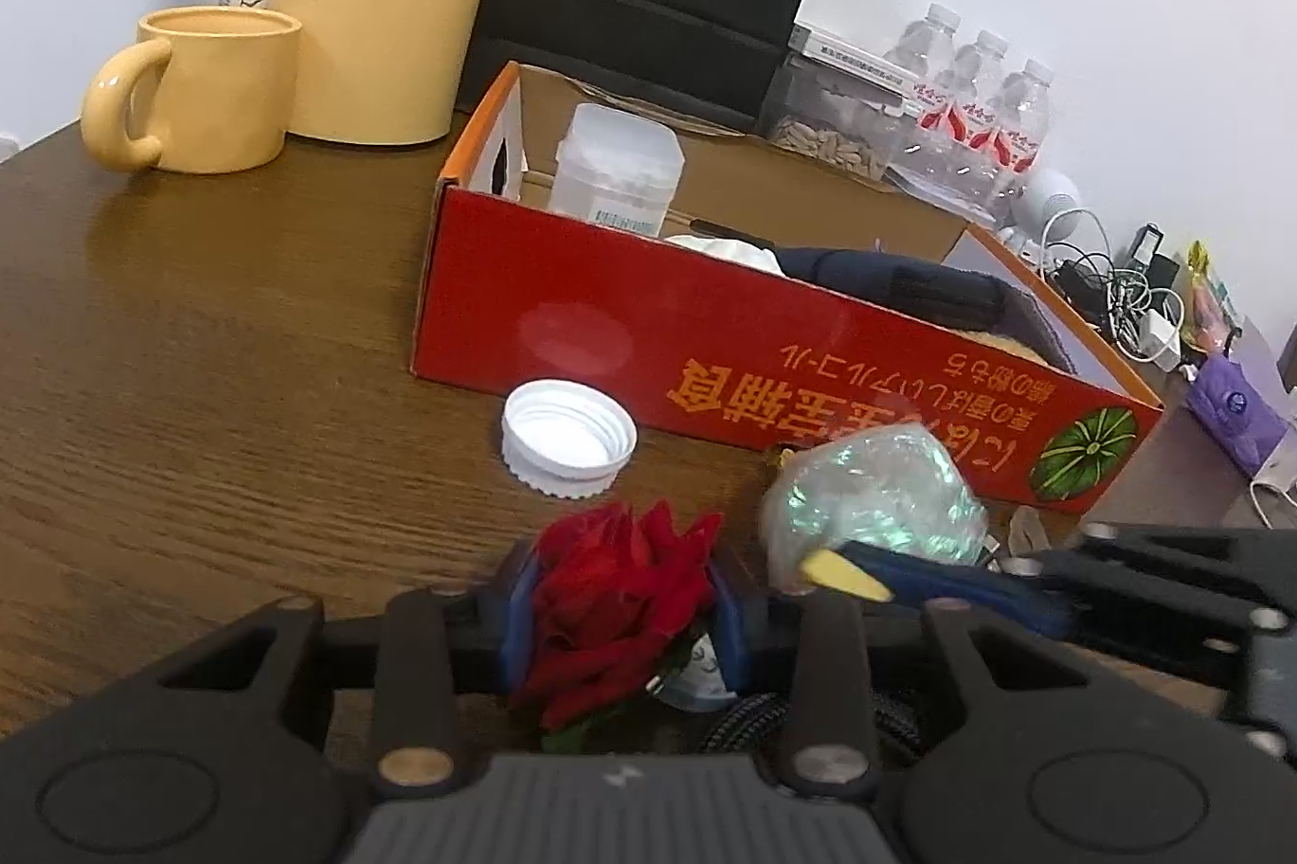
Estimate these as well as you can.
If the right half of the photo were blacked out, could you still see the crumpled shiny wrapper?
=> no
In a camera coordinate system whose z axis points into the scene, would the crumpled shiny wrapper sit at a higher z than the yellow mug?
=> no
After rotating the image 360 degrees, is the white jar lid on the left or right of the crumpled shiny wrapper?
=> left
Would the yellow mug need a longer hook than the crumpled shiny wrapper to pull it in to the camera?
=> yes
If the white jar lid tows the yellow mug behind it, which way is the pair heading in the image, left or right?
=> right
